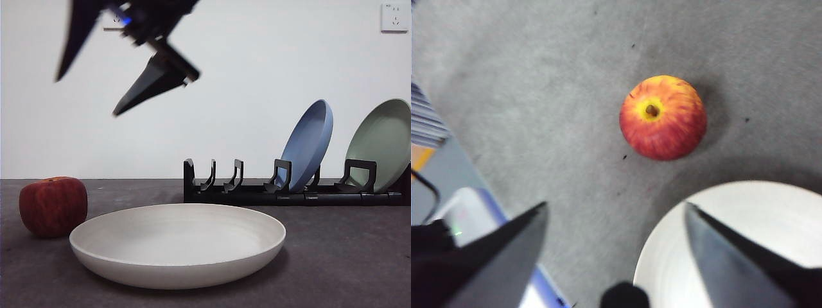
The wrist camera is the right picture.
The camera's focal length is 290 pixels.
The separation between the fingertips and the apple at column 663, row 118 measures 108 mm.
